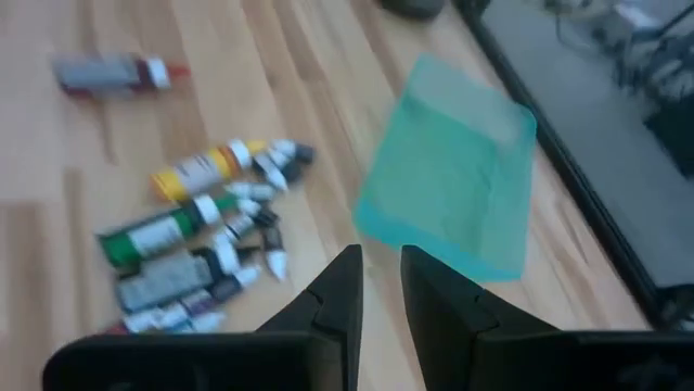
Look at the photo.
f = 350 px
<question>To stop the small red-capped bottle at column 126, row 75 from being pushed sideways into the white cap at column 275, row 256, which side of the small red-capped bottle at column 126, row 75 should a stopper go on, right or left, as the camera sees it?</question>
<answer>Right.</answer>
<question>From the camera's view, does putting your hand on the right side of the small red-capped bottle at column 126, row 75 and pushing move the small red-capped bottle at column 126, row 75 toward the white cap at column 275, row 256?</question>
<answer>No.</answer>
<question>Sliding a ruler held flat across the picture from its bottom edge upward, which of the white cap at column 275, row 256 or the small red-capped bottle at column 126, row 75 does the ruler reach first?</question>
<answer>The white cap.</answer>
